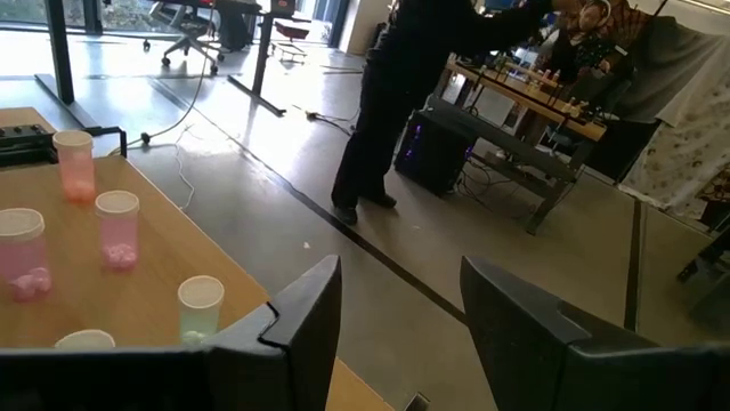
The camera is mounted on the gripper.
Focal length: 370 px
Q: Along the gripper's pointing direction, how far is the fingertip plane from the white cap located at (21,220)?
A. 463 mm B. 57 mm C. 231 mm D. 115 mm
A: D. 115 mm
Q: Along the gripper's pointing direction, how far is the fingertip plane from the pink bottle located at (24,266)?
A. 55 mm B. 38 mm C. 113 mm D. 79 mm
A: C. 113 mm
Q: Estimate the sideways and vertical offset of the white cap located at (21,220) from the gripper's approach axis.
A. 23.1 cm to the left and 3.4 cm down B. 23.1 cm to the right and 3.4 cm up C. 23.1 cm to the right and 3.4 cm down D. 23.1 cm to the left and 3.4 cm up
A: A. 23.1 cm to the left and 3.4 cm down
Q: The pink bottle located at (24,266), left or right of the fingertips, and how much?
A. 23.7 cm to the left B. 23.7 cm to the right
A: A. 23.7 cm to the left
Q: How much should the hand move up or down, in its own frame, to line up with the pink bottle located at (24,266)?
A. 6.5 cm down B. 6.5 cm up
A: A. 6.5 cm down
